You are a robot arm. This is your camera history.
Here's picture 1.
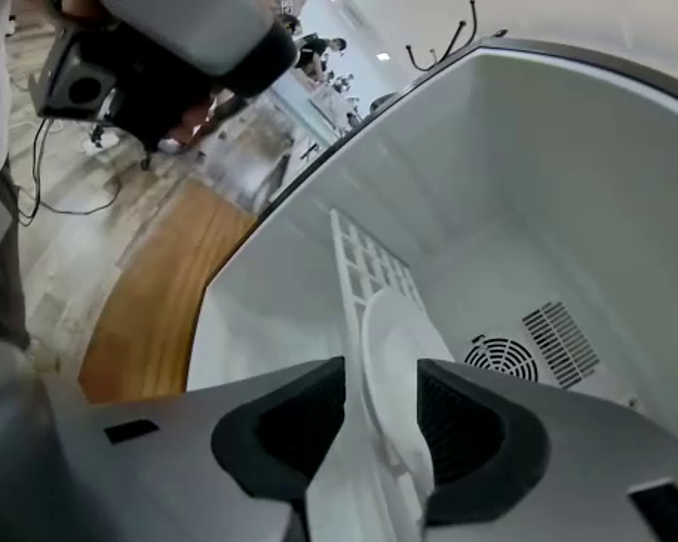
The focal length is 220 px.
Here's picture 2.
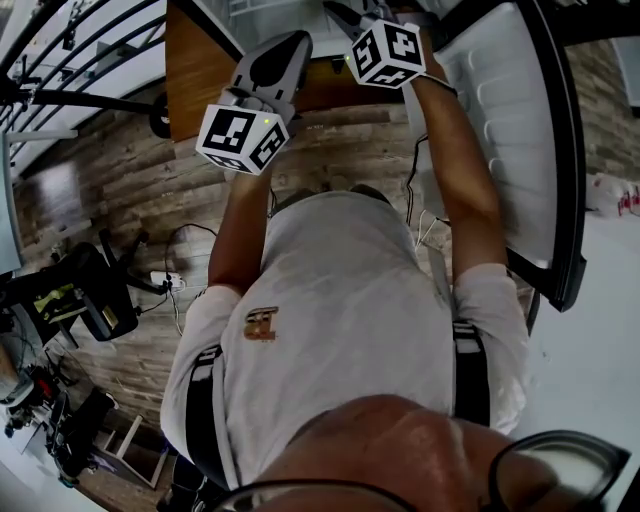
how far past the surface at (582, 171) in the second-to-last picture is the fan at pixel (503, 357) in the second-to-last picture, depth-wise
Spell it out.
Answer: eleven centimetres
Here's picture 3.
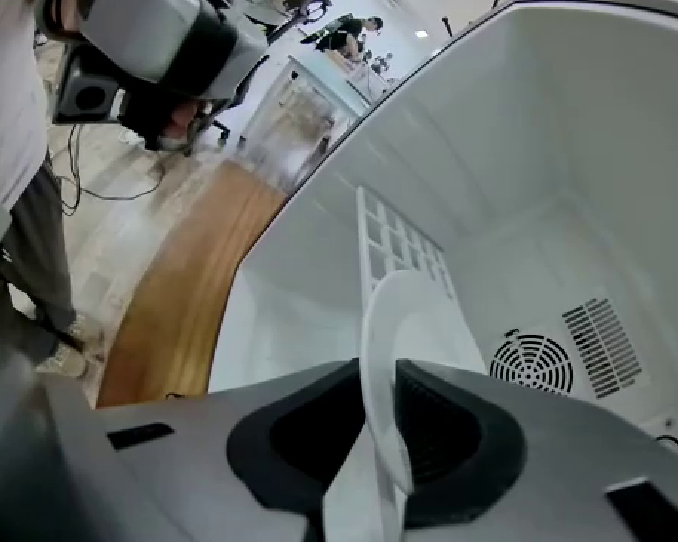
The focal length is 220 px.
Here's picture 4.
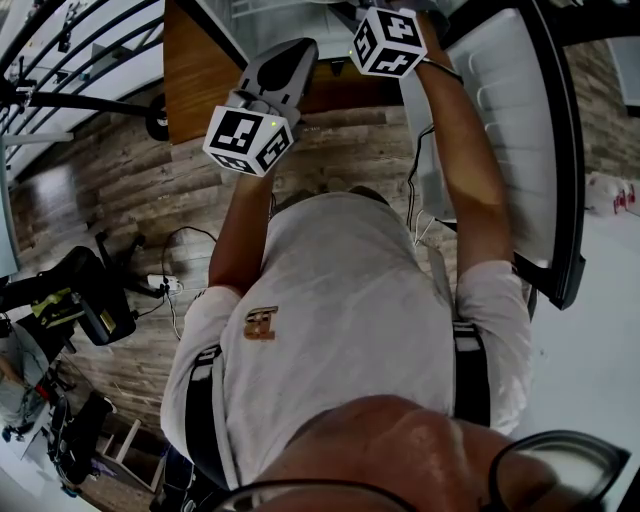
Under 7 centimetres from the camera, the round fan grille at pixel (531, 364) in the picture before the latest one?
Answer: no
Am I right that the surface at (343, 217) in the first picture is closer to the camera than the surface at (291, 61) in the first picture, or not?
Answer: no
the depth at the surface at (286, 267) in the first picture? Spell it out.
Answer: twenty-seven centimetres
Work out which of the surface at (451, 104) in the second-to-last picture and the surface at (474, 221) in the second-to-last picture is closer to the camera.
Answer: the surface at (451, 104) in the second-to-last picture
